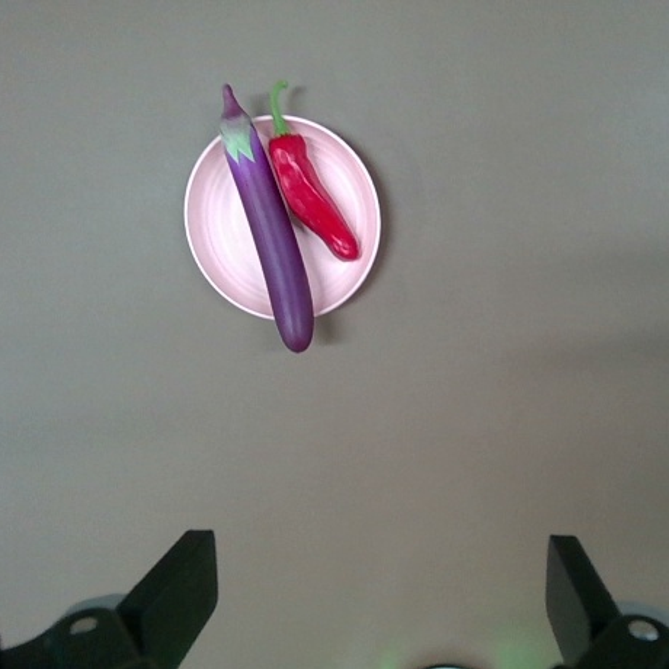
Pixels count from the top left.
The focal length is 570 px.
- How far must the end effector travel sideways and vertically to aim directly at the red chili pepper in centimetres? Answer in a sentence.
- Shift 9.6 centimetres to the left and 18.2 centimetres up.
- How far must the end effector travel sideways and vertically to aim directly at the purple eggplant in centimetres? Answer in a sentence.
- Shift 13.1 centimetres to the left and 16.5 centimetres up.
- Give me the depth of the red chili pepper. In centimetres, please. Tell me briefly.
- Somewhere near 52.6 centimetres.
